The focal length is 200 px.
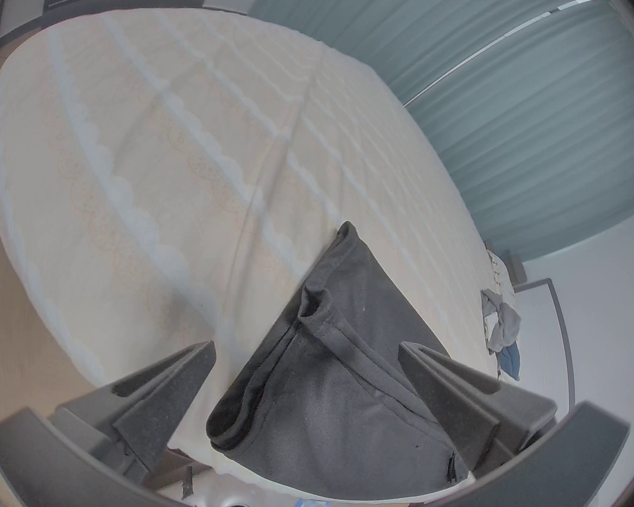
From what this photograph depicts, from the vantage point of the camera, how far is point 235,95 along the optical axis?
6.60 inches

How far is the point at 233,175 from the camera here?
5.54 inches

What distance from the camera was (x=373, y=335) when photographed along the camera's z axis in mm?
178

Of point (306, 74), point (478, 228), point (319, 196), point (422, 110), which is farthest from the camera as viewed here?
point (478, 228)

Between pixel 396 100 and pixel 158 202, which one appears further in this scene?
pixel 396 100

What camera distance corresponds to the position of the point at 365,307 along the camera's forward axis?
182 millimetres

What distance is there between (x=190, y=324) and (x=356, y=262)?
147mm

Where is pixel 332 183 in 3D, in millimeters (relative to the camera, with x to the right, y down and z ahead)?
(17, -78, 219)

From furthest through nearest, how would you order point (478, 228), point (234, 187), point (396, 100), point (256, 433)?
point (478, 228), point (396, 100), point (234, 187), point (256, 433)

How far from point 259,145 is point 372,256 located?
0.160 m

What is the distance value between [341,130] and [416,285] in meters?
0.261

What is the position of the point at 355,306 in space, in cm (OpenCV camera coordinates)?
(3.4, 4.7, 17.4)

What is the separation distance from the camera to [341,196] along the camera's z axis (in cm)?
22.4

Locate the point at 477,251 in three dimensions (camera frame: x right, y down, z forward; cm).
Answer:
(78.9, -0.6, 84.2)

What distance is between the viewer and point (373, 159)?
31.9 centimetres

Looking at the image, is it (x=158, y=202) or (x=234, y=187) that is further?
(x=234, y=187)

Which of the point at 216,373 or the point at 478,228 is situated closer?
the point at 216,373

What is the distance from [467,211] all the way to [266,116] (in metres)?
1.312

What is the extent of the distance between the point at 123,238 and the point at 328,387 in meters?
0.163

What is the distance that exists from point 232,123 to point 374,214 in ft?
0.649

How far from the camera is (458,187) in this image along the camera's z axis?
1312mm

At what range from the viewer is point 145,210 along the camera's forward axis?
0.093 metres

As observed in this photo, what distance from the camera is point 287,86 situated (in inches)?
9.40
